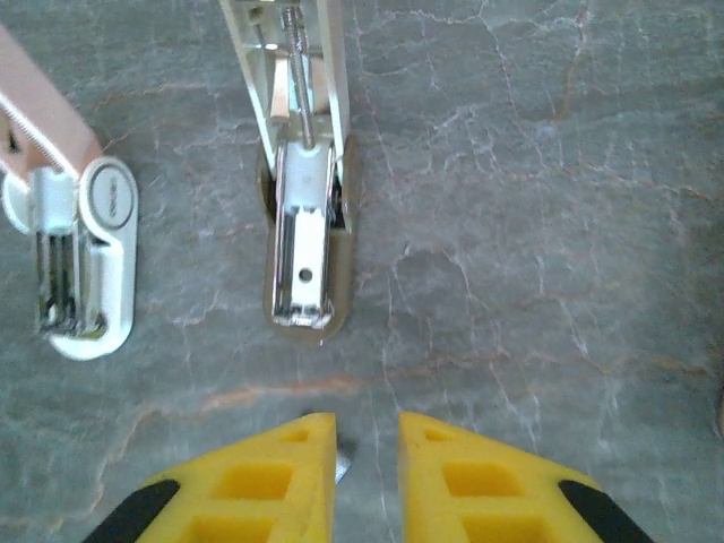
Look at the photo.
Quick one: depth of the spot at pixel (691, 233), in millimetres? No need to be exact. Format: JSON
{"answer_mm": 138}
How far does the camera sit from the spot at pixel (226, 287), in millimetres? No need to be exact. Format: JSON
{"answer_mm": 151}
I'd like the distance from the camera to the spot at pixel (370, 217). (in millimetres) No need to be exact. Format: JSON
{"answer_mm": 147}
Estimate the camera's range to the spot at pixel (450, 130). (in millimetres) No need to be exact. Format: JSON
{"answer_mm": 145}
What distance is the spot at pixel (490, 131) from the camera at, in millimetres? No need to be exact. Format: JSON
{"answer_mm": 143}
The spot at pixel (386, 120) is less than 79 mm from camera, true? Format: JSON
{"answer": false}
